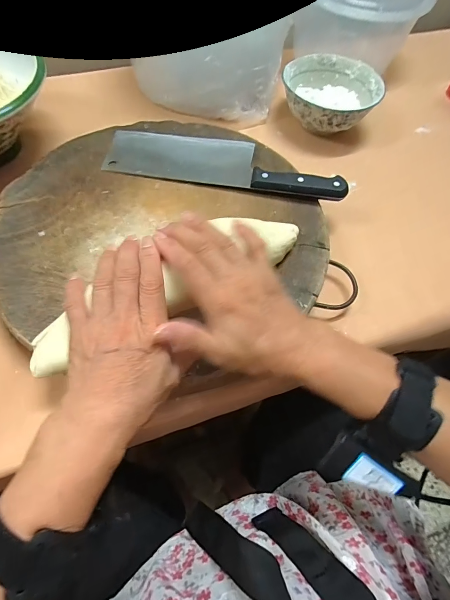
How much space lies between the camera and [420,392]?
0.746 ft

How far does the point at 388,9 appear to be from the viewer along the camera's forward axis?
55.5 centimetres

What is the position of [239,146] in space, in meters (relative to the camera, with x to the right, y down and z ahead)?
(0.018, -0.195, 0.417)

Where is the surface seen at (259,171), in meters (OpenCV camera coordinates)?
(0.041, -0.152, 0.387)

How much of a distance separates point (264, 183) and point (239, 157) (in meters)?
0.058

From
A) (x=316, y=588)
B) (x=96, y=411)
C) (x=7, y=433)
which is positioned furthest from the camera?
(x=7, y=433)

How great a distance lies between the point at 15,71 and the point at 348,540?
68.1cm

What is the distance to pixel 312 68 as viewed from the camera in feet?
1.708

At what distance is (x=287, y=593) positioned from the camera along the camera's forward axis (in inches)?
9.02

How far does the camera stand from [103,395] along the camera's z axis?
21.5cm

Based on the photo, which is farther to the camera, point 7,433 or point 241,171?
point 241,171

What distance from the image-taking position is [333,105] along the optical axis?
0.529 m

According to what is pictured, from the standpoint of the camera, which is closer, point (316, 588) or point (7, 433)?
point (316, 588)

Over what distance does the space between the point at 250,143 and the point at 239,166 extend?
49 mm

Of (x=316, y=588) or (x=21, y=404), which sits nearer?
(x=316, y=588)

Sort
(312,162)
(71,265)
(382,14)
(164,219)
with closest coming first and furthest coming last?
(71,265)
(164,219)
(312,162)
(382,14)

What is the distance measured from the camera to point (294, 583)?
241 millimetres

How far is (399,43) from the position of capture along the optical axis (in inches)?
23.11

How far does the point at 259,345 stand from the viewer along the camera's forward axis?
242mm

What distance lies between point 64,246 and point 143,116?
0.294 m

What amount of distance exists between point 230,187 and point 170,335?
0.227 meters

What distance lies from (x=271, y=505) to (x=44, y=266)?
0.337 metres

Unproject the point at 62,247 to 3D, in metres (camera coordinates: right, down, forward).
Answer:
(-0.168, -0.055, 0.339)
